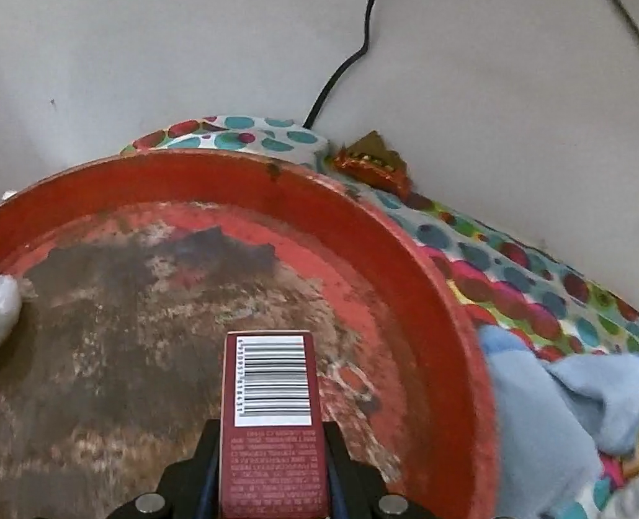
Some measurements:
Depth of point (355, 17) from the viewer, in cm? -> 24.7
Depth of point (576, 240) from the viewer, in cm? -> 25.9
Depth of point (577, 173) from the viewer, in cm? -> 23.2
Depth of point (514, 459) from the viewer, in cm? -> 12.4
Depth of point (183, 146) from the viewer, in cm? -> 27.2
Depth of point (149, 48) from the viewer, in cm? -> 33.7
